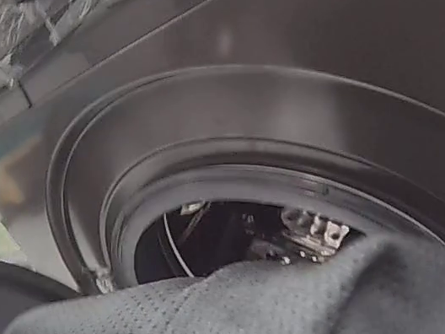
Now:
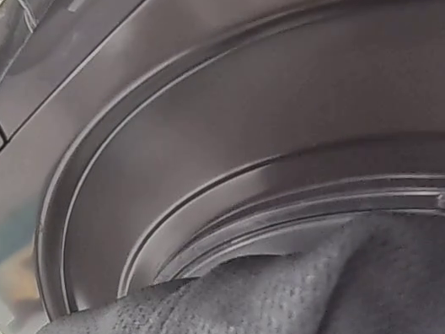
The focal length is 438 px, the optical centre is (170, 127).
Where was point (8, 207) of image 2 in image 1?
[27, 146]
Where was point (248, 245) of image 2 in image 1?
[185, 189]
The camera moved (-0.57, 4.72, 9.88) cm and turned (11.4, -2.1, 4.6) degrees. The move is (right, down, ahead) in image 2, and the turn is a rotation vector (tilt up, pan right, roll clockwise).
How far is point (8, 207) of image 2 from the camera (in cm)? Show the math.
Match in image 1: (27, 146)
Lens distortion: too large to triangulate
Estimated depth ≈ 24.8 cm
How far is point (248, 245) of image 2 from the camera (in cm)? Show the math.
Match in image 1: (185, 189)
Lens distortion: small
Without the rotation = (185, 189) rotated by (-11.4, 2.1, -4.6) degrees = (211, 280)
Parallax in x = 211 - 248 = -37 px
Pixels from centre = 211 - 170 = 41 px
Depth = (focal length * move right - pixels from centre * move ahead) / parallax = (438 * (-0.57) - 41 * 9.88) / (-37) = (-249.66 - 405.08) / (-37) = -654.74 / (-37) = 17.7 cm
